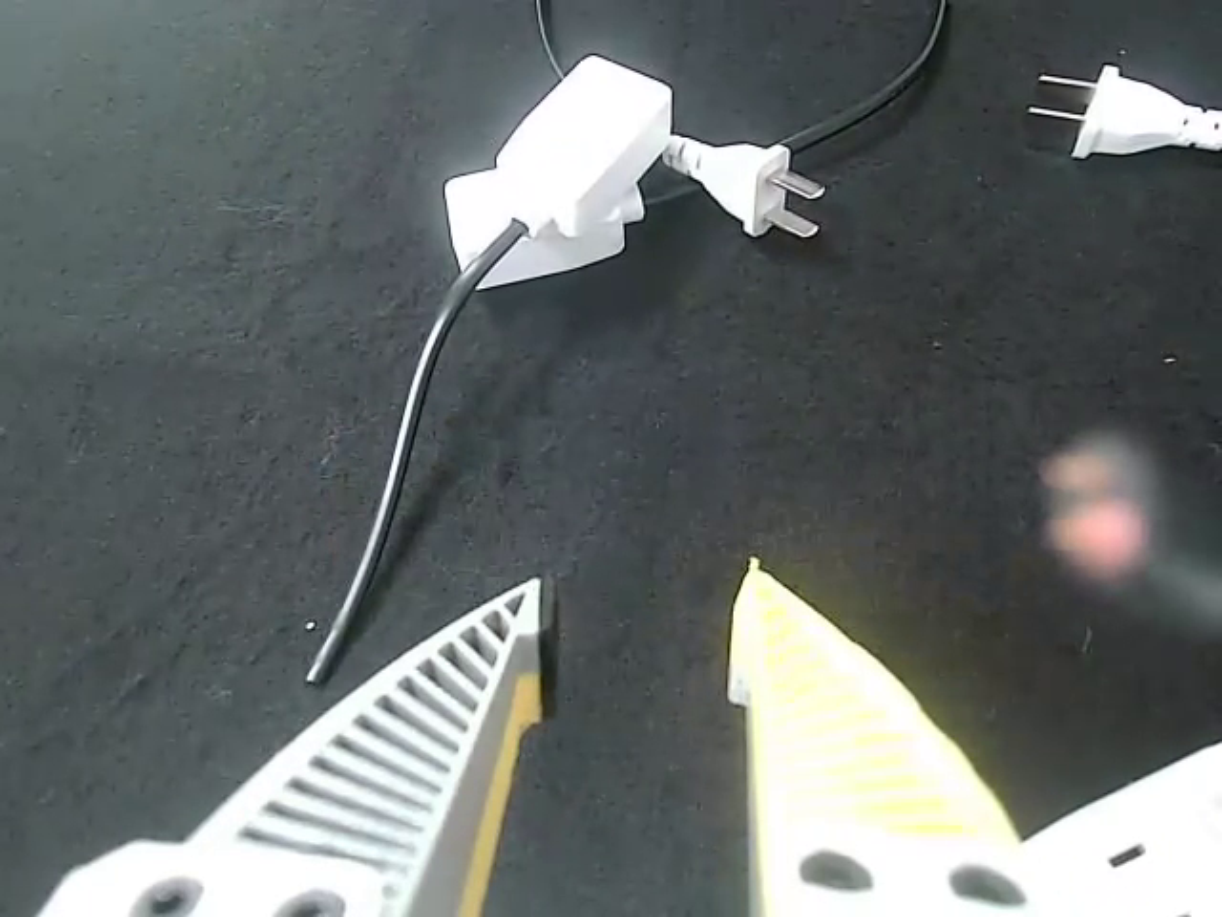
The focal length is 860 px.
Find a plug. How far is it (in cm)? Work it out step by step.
Position in the image: (749, 180)
Opposite edges: (739, 221), (746, 143)
Span in pixels = sqrt((746 - 739)^2 + (221 - 143)^2) = 78 px
Real span: about 2.2 cm
Distance from the camera = focal length * real span / span in pixels = 860 * 2.2 / 78 = 24.3 cm
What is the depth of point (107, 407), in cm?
29.3
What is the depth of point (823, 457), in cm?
22.9
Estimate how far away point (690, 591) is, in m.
0.219
